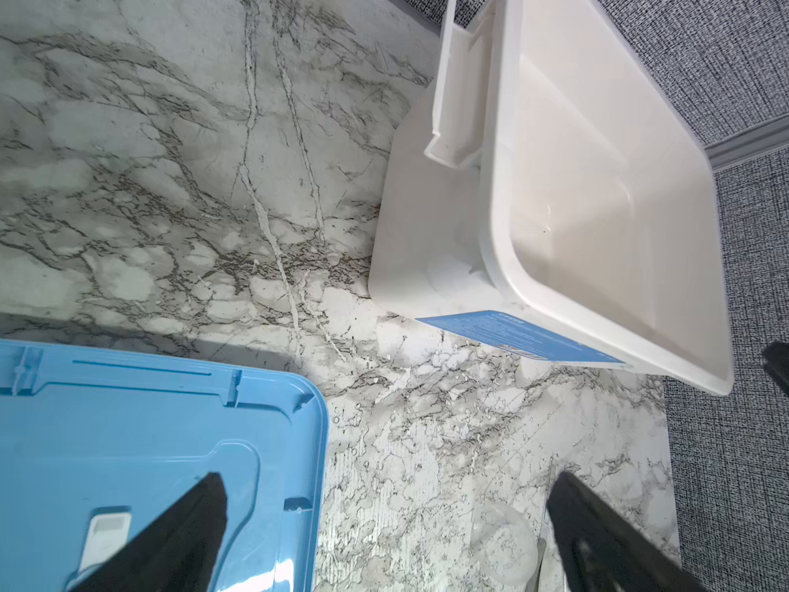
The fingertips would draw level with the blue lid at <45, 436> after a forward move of 7 centimeters.
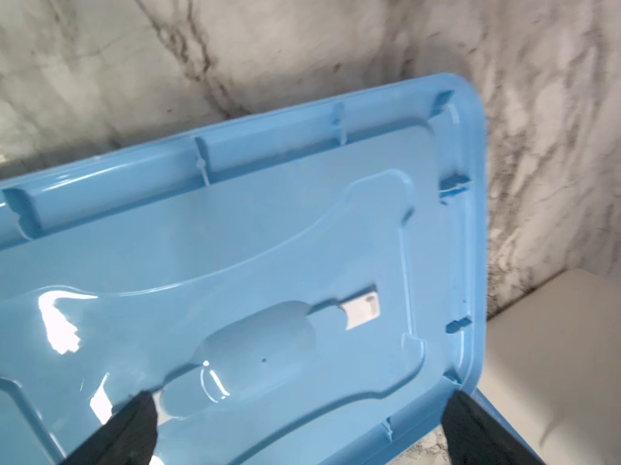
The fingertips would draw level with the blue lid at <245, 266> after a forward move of 8 centimeters.
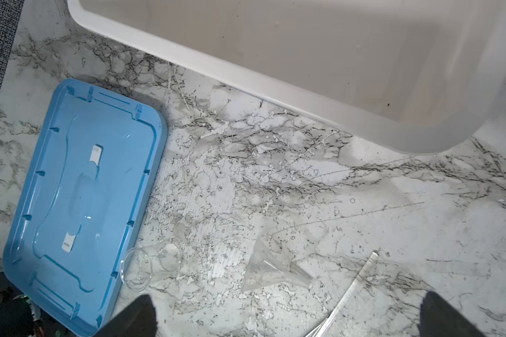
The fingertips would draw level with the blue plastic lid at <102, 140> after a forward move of 33 centimeters.
